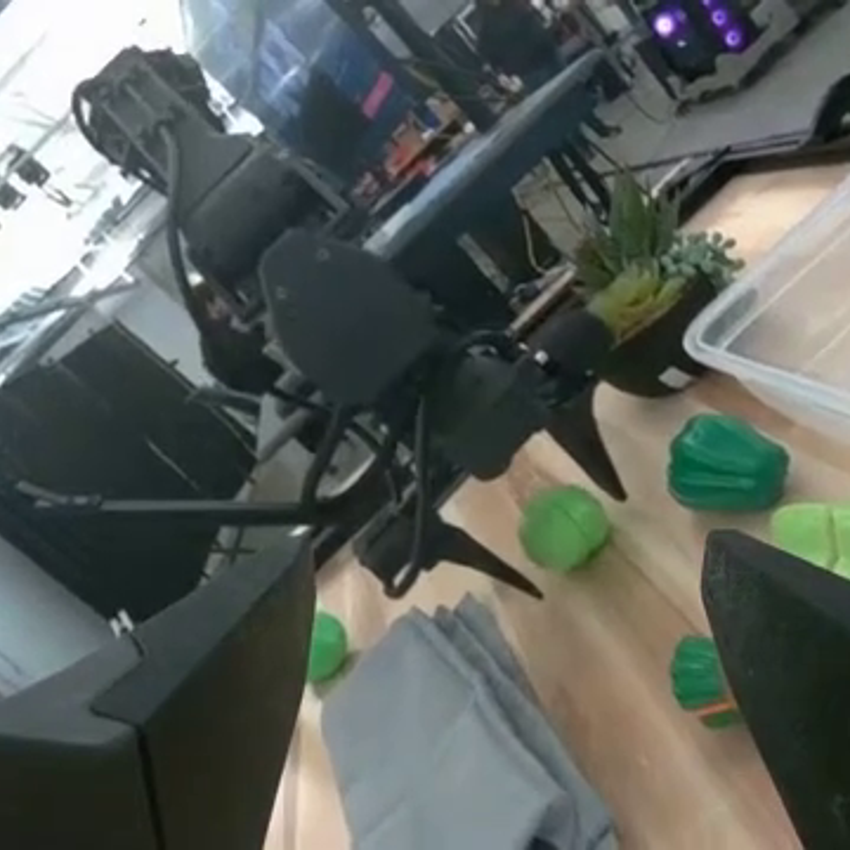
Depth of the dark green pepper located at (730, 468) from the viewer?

35.4 cm

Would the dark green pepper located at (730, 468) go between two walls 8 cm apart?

Yes

